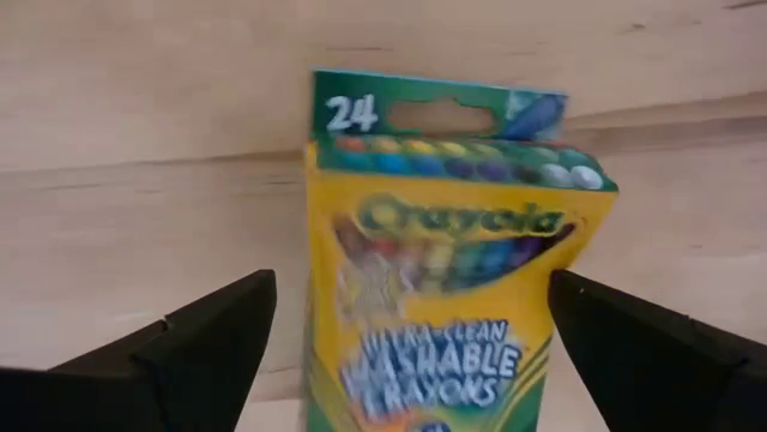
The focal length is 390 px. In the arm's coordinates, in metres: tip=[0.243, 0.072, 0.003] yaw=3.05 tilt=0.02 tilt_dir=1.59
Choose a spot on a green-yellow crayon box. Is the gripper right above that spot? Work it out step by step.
Green-yellow crayon box: pixel (450, 288)
Spot straight below the gripper: (418, 284)
Gap right in the picture ≈ 0.009 m
Gap up in the picture ≈ 0.000 m
Picture right, in the arm's axes = (cos(yaw), sin(yaw)) = (cos(3.05), sin(3.05)) = (-0.996, 0.091)
Picture up, in the arm's axes = (-sin(yaw), cos(yaw)) = (-0.091, -0.996)
Move = gap right × picture right + gap up × picture up = 0.009 × (-0.996, 0.091) + 0.000 × (-0.091, -0.996) = (-0.009, 0.001) m
Target = tip + move = (0.243, 0.072) + (-0.009, 0.001) = (0.234, 0.073) m
Distance to move = √((-0.009)² + 0.001²) = 0.009 m
Lined up (within 0.02 m)? 0.009 < 0.02, so yes
